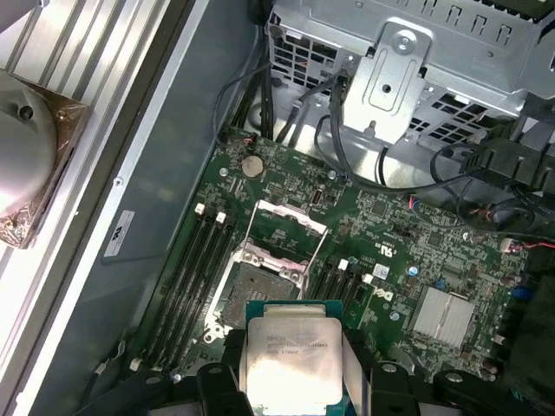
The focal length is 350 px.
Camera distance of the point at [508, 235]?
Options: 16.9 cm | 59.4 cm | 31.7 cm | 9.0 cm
31.7 cm
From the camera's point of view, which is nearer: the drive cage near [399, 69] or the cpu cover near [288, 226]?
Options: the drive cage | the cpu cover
the drive cage
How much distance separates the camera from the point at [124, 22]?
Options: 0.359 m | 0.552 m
0.359 m
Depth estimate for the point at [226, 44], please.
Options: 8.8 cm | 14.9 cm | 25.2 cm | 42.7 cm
25.2 cm
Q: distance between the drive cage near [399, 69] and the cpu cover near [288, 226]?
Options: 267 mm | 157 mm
157 mm
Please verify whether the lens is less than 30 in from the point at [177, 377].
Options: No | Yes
Yes
